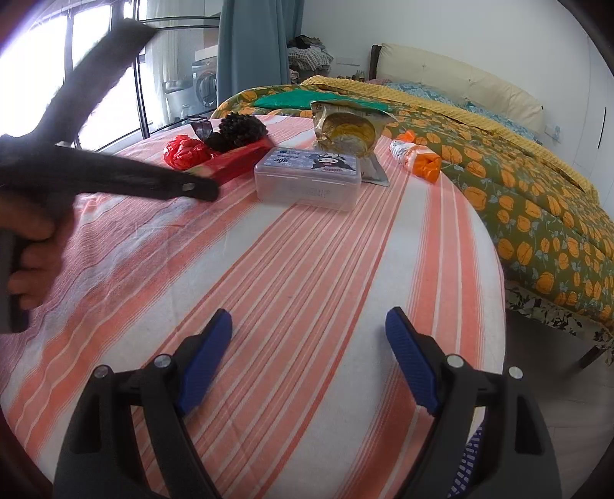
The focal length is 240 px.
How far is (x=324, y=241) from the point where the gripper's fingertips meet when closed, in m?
0.061

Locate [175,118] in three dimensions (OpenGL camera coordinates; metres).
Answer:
(-1.658, 1.711, -2.280)

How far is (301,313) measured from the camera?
125 millimetres

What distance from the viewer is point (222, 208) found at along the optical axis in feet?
0.637

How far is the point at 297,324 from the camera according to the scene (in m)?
0.119

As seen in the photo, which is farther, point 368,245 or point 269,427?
point 368,245

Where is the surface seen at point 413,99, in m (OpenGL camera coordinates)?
(0.494, 0.720, -0.844)

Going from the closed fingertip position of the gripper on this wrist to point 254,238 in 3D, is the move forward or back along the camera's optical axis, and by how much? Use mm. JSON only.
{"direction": "forward", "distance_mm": 38}

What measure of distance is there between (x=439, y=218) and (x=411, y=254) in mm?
72

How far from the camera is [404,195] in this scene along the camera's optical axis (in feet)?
0.743

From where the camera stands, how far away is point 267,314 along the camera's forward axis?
0.404ft

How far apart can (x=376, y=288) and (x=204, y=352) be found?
10.3 cm

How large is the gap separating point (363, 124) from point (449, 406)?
0.766 ft

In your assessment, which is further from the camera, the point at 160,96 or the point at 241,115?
the point at 160,96

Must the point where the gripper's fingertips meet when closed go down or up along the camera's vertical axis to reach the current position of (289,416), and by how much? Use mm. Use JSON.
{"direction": "down", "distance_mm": 34}

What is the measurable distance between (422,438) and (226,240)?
17.2cm

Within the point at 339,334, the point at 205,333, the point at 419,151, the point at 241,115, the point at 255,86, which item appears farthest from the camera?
the point at 255,86

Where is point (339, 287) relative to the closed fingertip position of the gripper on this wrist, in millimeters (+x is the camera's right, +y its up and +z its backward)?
(18, 17, -9)

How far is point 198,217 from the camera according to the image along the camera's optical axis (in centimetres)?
18.4

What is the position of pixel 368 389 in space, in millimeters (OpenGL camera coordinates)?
(29, -63, -94)

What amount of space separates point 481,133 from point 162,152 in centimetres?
105.5

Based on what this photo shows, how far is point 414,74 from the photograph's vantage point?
1454 millimetres

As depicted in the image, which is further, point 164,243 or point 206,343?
point 164,243

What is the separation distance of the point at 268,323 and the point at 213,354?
0.037 metres

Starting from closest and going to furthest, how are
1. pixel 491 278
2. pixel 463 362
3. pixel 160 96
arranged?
pixel 463 362 < pixel 491 278 < pixel 160 96

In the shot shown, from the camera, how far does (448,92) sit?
1.392 metres

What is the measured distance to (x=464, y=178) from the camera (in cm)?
35.9
